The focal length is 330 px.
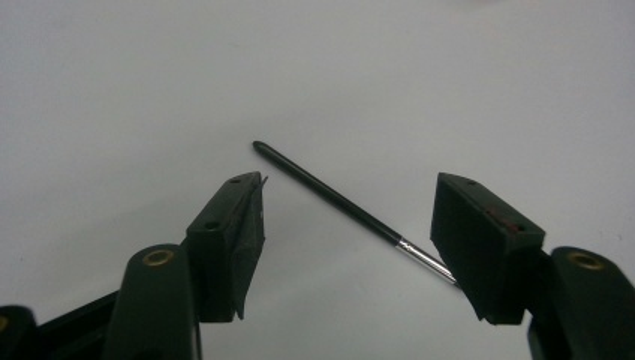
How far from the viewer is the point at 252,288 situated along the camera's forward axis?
17.2 cm

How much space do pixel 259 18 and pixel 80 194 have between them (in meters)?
0.15

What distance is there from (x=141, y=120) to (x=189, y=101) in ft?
0.10

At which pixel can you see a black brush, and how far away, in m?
[330,197], 0.191 m

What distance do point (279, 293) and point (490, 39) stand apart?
0.24m

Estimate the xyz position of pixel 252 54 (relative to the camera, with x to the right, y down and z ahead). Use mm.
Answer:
(-43, -83, 214)

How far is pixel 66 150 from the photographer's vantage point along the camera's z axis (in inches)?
6.94

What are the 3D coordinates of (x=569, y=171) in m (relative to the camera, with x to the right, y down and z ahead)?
(0.180, -0.006, 0.230)

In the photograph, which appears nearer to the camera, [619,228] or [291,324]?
[291,324]

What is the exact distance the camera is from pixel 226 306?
2.84 inches

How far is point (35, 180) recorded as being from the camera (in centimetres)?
16.9

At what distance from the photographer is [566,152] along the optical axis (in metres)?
0.23

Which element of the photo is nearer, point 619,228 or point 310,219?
point 310,219

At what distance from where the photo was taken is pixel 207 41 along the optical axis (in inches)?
8.31

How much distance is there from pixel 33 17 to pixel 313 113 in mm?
178

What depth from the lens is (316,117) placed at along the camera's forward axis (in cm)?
20.8

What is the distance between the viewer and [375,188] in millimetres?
201

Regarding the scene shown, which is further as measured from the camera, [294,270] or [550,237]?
[550,237]
